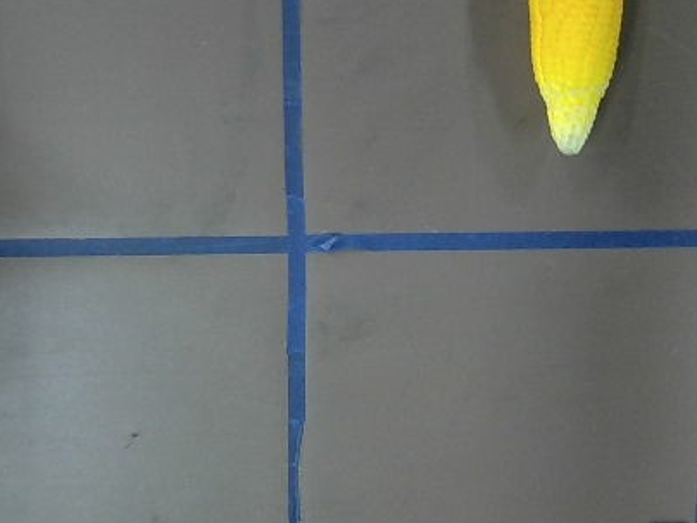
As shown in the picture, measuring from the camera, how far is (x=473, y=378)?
0.45 metres

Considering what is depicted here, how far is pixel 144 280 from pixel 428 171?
0.546 ft

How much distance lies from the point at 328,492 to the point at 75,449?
14.7 cm

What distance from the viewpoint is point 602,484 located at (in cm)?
46.5

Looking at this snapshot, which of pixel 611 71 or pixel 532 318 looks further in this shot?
pixel 532 318

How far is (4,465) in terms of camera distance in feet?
1.49

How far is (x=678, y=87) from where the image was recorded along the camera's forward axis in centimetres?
43.0

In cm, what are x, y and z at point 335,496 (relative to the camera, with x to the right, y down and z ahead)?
(-0.8, 13.5, 46.2)

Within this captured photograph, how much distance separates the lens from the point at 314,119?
427 millimetres

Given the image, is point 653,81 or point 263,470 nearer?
point 653,81

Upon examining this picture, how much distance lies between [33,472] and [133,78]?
229 millimetres

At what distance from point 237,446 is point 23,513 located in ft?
0.43

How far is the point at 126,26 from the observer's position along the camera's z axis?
417 mm

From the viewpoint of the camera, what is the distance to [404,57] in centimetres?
42.3

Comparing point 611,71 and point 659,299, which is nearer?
point 611,71

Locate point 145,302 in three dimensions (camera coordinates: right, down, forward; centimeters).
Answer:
(-11.2, 2.3, 44.1)

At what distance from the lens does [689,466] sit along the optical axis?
1.525ft

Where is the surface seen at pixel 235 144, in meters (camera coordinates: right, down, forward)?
(-0.061, -0.063, 0.428)

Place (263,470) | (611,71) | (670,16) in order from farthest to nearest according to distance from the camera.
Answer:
(263,470), (670,16), (611,71)

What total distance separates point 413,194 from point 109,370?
0.20 metres

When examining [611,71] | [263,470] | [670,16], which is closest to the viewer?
[611,71]

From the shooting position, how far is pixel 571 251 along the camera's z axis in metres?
0.44

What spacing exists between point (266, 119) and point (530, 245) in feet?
0.52
